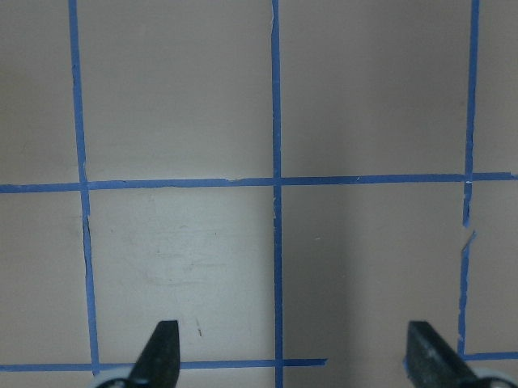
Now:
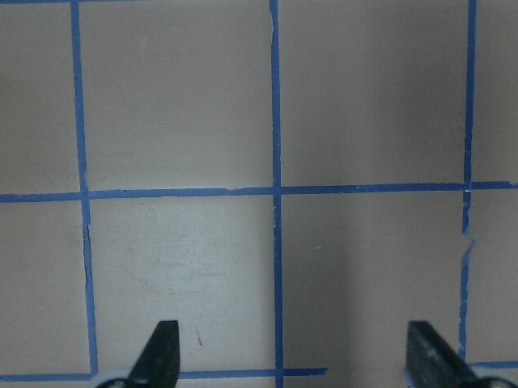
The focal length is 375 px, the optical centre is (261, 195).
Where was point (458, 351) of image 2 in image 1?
[457, 343]
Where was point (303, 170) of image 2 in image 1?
[304, 161]
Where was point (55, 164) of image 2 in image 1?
[54, 154]
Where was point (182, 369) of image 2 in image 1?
[183, 361]
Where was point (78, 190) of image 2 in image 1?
[77, 180]
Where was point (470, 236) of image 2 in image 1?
[471, 227]
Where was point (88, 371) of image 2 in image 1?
[89, 361]
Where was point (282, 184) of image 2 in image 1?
[282, 175]
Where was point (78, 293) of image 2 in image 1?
[78, 284]
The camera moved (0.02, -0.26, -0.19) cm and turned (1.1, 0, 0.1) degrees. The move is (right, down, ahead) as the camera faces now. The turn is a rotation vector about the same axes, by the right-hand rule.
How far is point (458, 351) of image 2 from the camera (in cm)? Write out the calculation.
In image 1: (457, 343)
Lens distortion: small
Without the rotation = (457, 343) rotated by (-1.1, 0, -0.1) degrees = (459, 351)
Shift in x = 459 - 458 = 1 px, too small to triangulate
Depth ≈ 49.2 cm
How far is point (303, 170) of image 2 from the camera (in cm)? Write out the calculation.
In image 1: (304, 161)
Lens distortion: small
Without the rotation = (304, 161) rotated by (-1.1, 0, -0.1) degrees = (304, 168)
Shift in y = 168 - 170 = -2 px, too small to triangulate
Depth ≈ 47.0 cm
